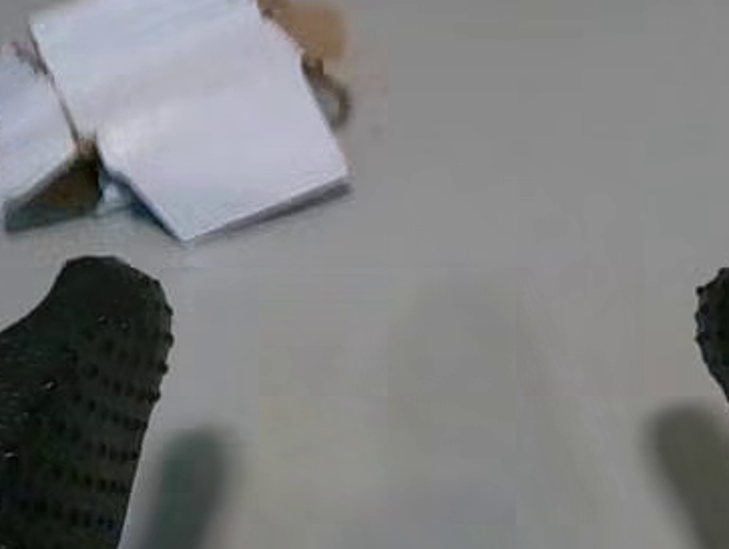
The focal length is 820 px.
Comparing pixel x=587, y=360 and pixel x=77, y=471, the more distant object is pixel x=587, y=360.
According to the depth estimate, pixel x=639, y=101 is 20.1 cm from the camera.
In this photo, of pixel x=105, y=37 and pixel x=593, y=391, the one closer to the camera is pixel x=593, y=391.
